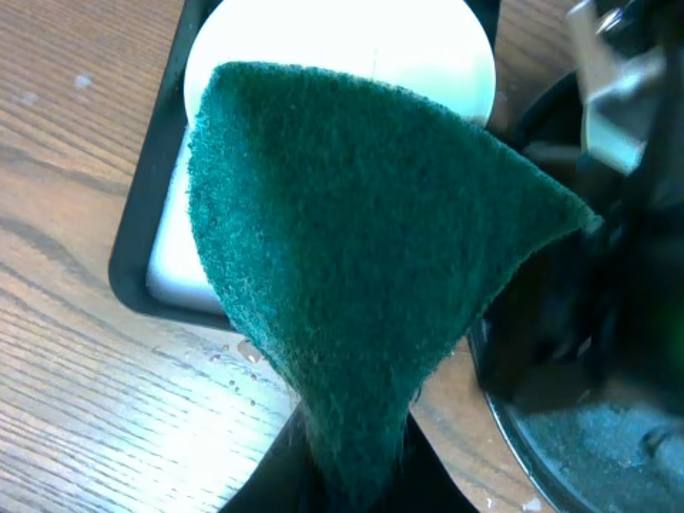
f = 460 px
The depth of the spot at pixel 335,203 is 6.2 centimeters.
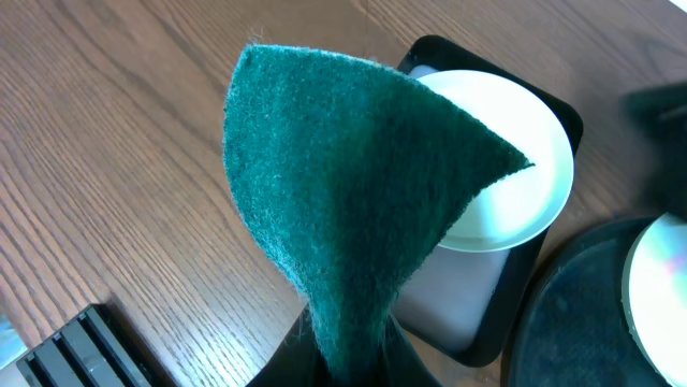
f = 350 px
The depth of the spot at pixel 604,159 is 37.4 centimeters.
